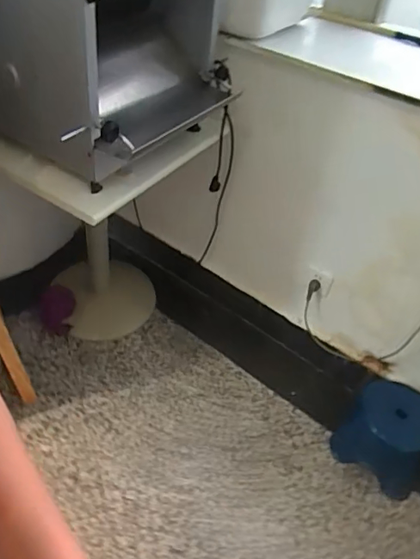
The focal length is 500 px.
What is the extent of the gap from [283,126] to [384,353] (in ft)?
2.497

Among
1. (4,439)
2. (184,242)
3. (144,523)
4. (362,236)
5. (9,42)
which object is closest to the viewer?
(4,439)

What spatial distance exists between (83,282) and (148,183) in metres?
0.848

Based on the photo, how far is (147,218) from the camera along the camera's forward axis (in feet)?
6.682

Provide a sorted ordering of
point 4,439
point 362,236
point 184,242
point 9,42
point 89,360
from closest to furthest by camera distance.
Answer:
1. point 4,439
2. point 9,42
3. point 362,236
4. point 89,360
5. point 184,242

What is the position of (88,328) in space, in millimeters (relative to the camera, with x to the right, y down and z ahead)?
(-457, 183, 1861)

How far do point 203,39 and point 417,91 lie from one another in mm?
570

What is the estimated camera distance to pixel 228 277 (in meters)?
1.924

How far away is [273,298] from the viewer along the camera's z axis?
185.1 centimetres

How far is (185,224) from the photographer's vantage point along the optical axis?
1946 millimetres

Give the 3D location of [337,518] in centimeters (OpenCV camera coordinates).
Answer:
(34.6, 65.4, 148.8)

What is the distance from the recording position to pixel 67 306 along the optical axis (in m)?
1.931

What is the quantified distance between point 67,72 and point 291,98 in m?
0.619

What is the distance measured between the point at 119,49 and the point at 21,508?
1231 millimetres

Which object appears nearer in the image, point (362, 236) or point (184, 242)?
point (362, 236)

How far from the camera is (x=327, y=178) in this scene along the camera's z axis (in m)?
1.526

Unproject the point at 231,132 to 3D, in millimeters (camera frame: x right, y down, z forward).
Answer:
(67, -464, 1570)

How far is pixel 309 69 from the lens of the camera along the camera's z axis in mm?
1293

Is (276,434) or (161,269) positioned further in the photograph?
(161,269)

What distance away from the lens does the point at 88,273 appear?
79.16 inches

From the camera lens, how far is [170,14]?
1249mm

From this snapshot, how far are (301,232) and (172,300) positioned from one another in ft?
2.148

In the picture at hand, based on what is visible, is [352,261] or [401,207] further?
[352,261]
